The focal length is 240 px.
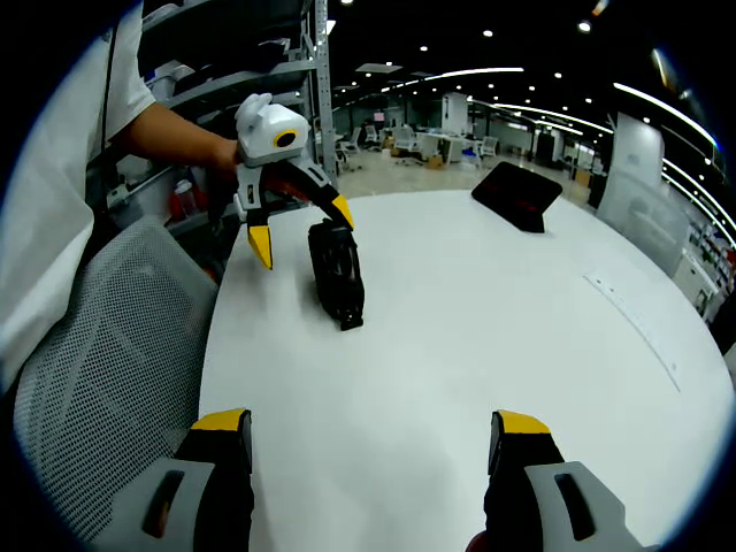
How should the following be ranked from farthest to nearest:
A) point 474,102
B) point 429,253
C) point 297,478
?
point 474,102 → point 429,253 → point 297,478

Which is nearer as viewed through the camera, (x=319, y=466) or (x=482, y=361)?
(x=319, y=466)

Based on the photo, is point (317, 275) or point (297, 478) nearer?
point (297, 478)

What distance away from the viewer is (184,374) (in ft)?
0.68

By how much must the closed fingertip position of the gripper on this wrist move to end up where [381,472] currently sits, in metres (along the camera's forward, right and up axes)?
(0.011, 0.003, -0.064)

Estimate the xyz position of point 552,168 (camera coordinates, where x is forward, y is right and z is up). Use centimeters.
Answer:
(387.3, 412.8, 281.4)

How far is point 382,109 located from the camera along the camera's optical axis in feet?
15.57

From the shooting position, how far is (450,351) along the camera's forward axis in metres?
0.21

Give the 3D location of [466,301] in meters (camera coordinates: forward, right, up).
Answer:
(0.261, 0.107, -0.011)

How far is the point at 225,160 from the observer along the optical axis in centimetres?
24.1

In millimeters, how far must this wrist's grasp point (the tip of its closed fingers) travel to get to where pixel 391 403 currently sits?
61

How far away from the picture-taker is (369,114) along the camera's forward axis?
4.79 m

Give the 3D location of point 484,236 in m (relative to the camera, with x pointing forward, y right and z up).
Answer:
(0.393, 0.202, 0.099)

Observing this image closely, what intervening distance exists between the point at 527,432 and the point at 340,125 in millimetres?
6334

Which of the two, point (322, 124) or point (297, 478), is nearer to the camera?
point (297, 478)

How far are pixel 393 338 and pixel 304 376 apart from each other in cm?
9.2

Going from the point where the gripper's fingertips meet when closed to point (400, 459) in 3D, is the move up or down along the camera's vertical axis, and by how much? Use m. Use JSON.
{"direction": "down", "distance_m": 0.058}

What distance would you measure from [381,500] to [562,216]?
0.74 m

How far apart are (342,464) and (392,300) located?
0.599ft

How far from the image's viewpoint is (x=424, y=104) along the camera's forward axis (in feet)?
15.13

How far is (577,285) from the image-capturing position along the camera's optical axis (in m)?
0.27

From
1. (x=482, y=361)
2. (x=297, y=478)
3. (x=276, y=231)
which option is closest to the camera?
(x=297, y=478)

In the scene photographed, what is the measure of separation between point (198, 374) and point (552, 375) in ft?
1.27

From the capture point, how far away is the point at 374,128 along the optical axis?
186.55 inches

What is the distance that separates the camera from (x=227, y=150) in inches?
9.41

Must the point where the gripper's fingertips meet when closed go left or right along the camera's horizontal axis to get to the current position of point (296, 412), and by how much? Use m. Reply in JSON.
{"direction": "left", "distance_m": 0.065}

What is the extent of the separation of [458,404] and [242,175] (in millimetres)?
326
